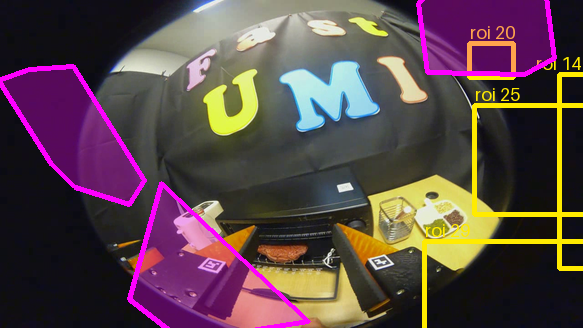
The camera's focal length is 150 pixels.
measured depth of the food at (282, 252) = 26.3 centimetres
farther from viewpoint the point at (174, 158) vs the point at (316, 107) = the point at (174, 158)
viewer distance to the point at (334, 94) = 47.7 centimetres
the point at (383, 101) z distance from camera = 43.6 centimetres
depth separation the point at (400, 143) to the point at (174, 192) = 27.3 centimetres
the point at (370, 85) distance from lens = 43.4 centimetres
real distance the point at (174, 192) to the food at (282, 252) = 89.7 centimetres
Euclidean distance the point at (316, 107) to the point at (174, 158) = 85.8 centimetres
